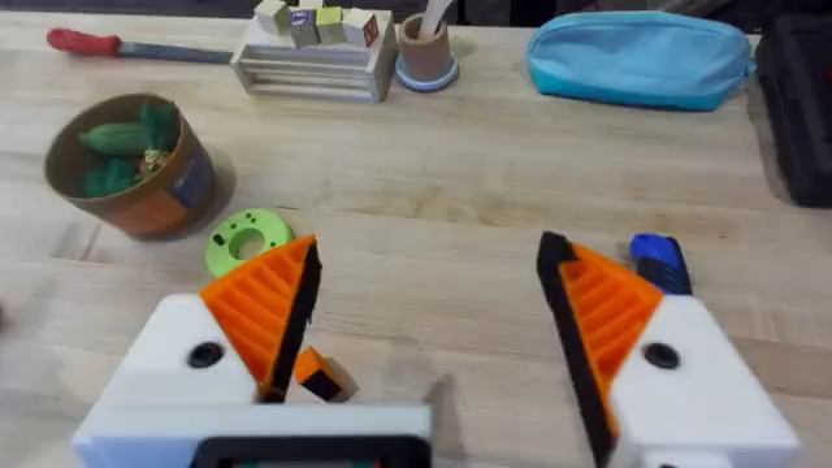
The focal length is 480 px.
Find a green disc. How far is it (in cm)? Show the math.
Pixel: (252, 225)
Edges: (205, 256), (280, 218)
Size in the image = sqrt((280 - 205)^2 + (256 - 218)^2) = 84 px
Real size: about 8.5 cm
Depth = focal length * real size / size in the image = 480 * 8.5 / 84 = 48.6 cm
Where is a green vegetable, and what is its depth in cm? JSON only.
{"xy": [120, 141], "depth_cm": 50.0}
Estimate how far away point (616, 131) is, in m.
0.55
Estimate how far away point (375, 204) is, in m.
0.53
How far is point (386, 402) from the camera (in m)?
0.42
